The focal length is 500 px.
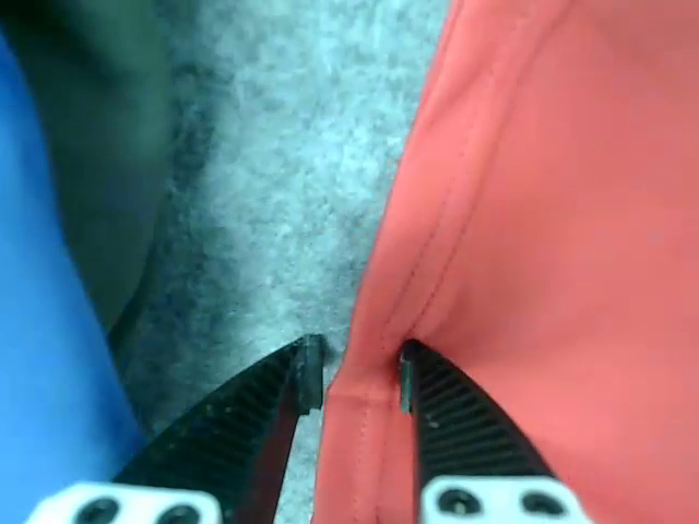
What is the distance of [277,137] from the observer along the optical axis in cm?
8.8

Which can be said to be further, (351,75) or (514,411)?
(514,411)

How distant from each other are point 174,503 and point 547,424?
91mm

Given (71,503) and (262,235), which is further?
(262,235)

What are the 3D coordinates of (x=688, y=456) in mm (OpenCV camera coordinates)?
(86, 49, 121)

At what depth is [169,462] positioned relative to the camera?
8.3 cm

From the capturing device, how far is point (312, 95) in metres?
0.086

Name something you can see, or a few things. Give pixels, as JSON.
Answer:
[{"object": "red hem", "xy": [525, 218]}, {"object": "dark garment", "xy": [98, 164]}]

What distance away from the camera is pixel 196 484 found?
79mm

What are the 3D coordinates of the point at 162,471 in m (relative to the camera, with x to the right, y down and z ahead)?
(-0.029, 0.035, 0.081)

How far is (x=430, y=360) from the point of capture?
107mm

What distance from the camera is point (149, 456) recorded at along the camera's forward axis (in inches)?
3.28

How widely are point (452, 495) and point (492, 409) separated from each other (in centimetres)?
2.3

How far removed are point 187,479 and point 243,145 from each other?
0.056 meters

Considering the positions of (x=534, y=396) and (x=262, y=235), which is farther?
(x=534, y=396)

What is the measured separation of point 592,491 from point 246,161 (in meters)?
0.117

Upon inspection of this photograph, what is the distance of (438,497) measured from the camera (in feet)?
0.241

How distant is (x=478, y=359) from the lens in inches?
4.71
